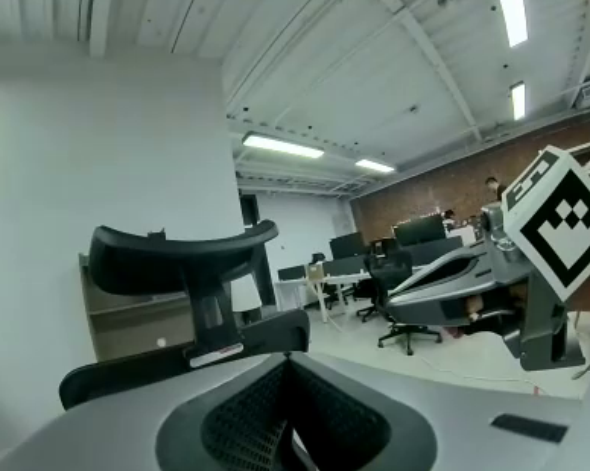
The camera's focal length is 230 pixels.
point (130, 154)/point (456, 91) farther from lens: point (456, 91)
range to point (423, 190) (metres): 5.0
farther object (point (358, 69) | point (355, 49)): point (358, 69)
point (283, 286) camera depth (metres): 4.7
